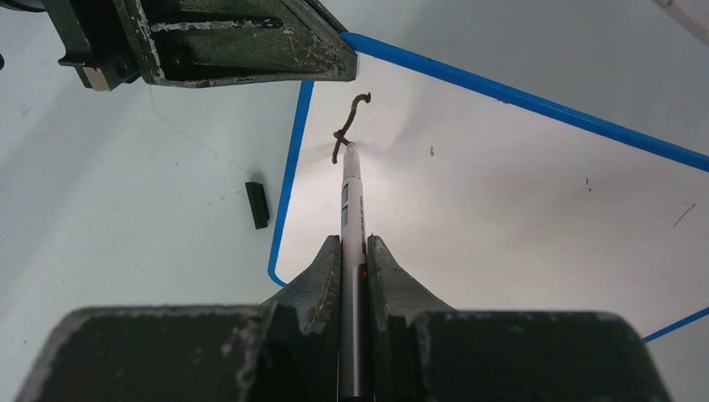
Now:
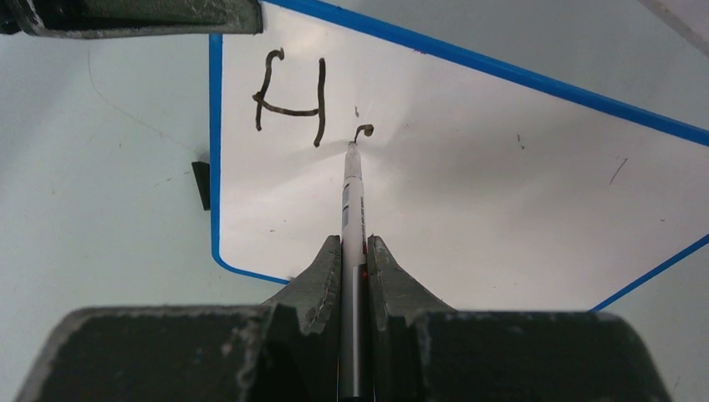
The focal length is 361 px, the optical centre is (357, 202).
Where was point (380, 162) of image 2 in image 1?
[447, 197]
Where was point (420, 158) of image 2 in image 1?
[486, 195]
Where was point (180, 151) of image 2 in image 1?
[233, 170]
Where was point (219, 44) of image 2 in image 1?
[309, 89]
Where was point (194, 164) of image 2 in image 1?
[247, 184]
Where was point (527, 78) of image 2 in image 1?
[604, 128]
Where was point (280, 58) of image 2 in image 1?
[366, 101]
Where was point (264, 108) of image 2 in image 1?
[342, 144]
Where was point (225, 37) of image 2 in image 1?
[316, 83]
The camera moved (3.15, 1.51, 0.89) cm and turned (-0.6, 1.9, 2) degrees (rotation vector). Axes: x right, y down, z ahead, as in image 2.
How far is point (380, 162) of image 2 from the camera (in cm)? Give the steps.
Match in image 1: (447, 197)
Lens distortion: small
Corrected for the turn = (447, 197) rotated by (0.6, -1.9, -2) degrees = (434, 190)
Disparity in x = 434 - 380 = 54 px
Pixels from centre = 434 - 357 = 77 px
Depth = (focal length * move right - pixels from centre * move ahead) / disparity = (361 * 3.15 - 77 * 0.89) / 54 = (1137.15 - 68.53) / 54 = 1068.62 / 54 = 19.8 cm
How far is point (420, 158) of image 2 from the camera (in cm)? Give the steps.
Match in image 1: (486, 195)
Lens distortion: small
Corrected for the turn = (486, 195) rotated by (0.6, -1.9, -2) degrees = (472, 187)
Disparity in x = 472 - 420 = 52 px
Pixels from centre = 472 - 357 = 115 px
Depth = (focal length * move right - pixels from centre * move ahead) / disparity = (361 * 3.15 - 115 * 0.89) / 52 = (1137.15 - 102.35) / 52 = 1034.8 / 52 = 19.9 cm
